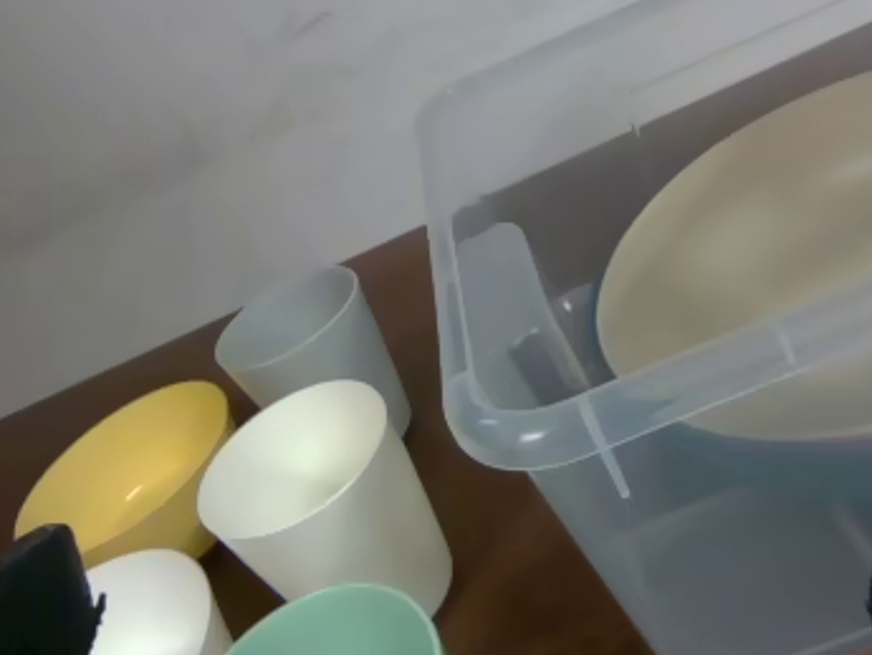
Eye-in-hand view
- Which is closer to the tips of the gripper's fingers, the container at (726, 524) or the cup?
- The container.
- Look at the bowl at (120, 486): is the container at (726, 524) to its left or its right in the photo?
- Right.
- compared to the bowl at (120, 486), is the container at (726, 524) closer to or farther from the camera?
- Closer.
